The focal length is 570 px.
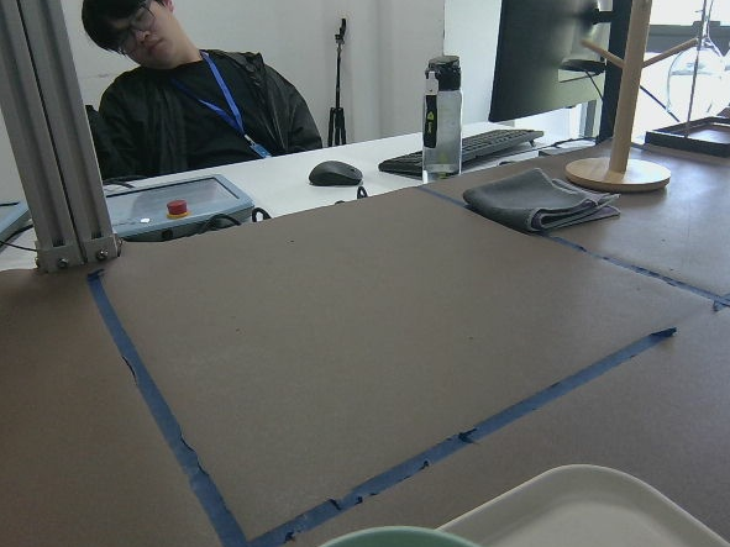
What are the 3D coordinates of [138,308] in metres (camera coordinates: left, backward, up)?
(0.182, -0.466, -0.028)

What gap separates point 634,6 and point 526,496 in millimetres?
612

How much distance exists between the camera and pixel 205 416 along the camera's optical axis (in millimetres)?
336

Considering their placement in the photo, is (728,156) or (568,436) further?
(728,156)

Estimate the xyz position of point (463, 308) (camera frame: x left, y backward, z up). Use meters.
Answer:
(-0.077, -0.447, -0.027)

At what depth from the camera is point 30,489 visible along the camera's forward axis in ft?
0.947

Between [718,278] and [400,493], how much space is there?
358 mm

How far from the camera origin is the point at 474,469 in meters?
0.289

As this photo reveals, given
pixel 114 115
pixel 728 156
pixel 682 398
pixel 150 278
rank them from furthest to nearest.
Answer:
pixel 114 115 → pixel 728 156 → pixel 150 278 → pixel 682 398

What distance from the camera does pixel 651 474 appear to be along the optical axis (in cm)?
28.1

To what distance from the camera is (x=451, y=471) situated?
0.289 m

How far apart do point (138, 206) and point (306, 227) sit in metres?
0.455

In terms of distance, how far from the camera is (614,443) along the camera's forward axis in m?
0.302

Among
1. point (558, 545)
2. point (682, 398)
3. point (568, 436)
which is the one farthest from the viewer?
point (682, 398)

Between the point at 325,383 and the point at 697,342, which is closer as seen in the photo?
the point at 325,383

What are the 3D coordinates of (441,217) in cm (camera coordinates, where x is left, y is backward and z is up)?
(-8.5, -63.9, 6.2)

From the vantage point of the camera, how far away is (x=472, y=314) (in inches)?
17.15

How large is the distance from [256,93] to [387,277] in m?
1.199

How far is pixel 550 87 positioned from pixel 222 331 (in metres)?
0.825

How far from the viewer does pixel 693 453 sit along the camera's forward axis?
292 millimetres

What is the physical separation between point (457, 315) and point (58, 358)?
0.286 meters

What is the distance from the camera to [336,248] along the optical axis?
0.566 meters

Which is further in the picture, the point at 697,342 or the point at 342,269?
the point at 342,269
